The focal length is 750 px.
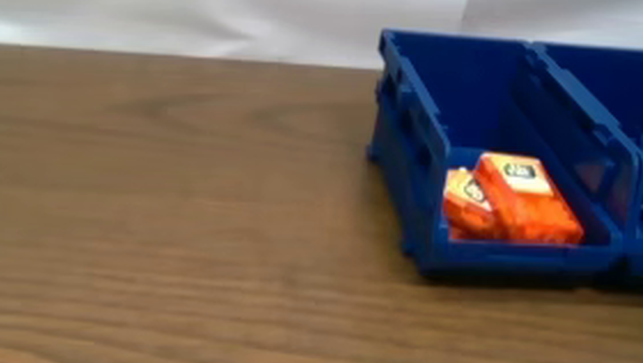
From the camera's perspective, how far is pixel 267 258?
398mm

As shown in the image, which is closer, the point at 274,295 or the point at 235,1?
the point at 274,295

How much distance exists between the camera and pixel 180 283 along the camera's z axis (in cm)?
37.0

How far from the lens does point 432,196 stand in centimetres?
38.0

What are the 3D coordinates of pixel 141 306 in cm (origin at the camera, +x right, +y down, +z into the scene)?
(-8.7, 6.0, 35.1)

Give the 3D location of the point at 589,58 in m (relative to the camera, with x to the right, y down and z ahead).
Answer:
(0.174, -0.081, 0.516)

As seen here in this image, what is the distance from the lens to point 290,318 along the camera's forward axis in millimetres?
362

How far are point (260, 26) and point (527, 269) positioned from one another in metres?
0.29

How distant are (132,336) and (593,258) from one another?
233 mm

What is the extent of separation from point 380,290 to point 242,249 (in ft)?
0.25

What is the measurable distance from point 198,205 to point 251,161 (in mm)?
63

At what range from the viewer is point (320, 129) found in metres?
0.53

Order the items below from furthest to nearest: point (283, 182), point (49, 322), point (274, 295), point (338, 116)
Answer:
point (338, 116) > point (283, 182) > point (274, 295) > point (49, 322)

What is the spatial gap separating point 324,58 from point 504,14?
0.466 feet

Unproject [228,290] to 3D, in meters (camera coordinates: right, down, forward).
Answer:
(-0.047, 0.055, 0.371)

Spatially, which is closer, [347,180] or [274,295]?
[274,295]

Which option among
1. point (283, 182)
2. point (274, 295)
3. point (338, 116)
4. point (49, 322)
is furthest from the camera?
point (338, 116)

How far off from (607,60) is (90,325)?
0.37 metres

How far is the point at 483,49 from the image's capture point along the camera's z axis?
0.48m

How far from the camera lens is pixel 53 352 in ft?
1.04

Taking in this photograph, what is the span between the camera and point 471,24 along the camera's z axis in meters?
0.60

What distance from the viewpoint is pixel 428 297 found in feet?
1.29
